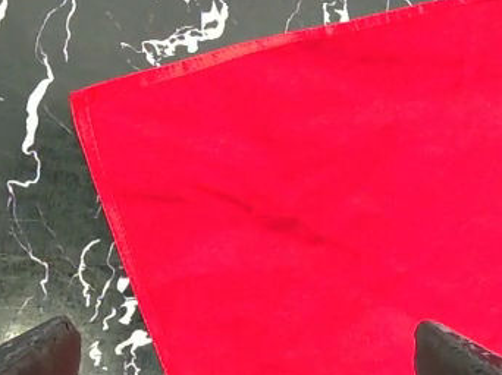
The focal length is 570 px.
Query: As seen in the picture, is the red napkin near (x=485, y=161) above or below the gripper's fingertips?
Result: above
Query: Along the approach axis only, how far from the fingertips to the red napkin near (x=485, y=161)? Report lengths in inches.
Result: ~9.3 inches
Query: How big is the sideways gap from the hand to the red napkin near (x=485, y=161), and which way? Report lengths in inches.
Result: right by 6.4 inches
